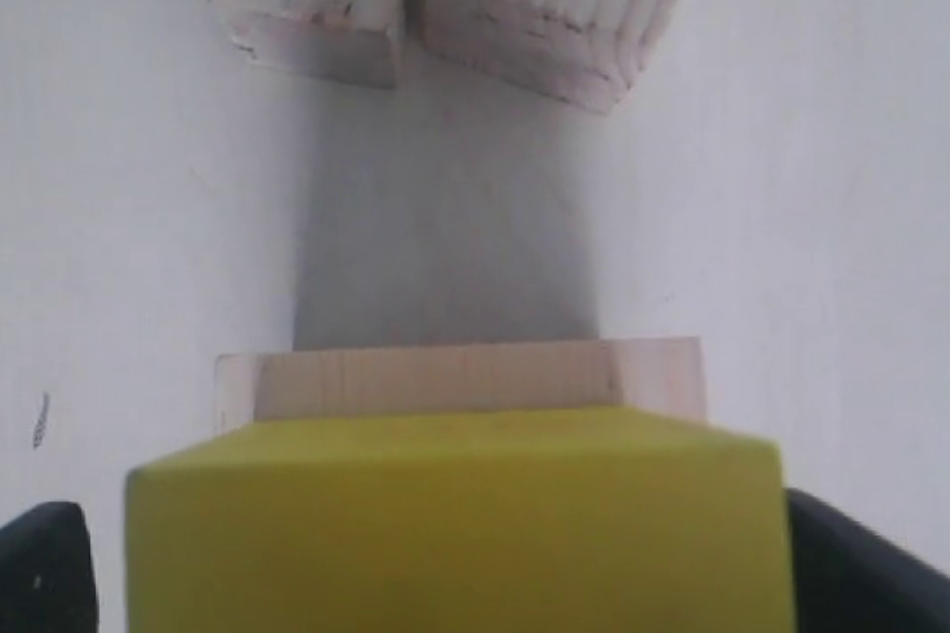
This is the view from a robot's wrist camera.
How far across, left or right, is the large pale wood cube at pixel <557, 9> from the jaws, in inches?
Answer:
1.1 inches right
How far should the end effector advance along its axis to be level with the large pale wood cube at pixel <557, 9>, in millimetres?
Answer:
84 millimetres
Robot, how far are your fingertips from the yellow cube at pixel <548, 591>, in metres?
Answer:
0.044 metres
